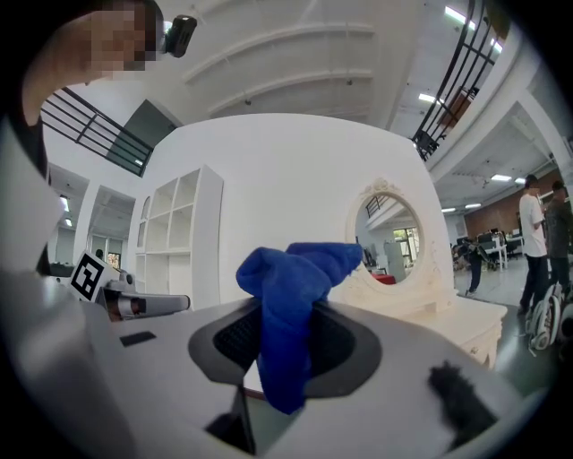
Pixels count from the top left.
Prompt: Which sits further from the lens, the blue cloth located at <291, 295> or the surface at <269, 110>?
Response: surface at <269, 110>

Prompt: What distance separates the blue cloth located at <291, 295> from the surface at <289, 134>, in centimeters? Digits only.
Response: 130.9

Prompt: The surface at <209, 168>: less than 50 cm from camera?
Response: no

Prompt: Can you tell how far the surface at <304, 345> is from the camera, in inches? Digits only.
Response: 3.3

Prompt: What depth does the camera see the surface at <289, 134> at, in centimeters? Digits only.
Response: 104.5

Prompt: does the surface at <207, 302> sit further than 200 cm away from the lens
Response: no

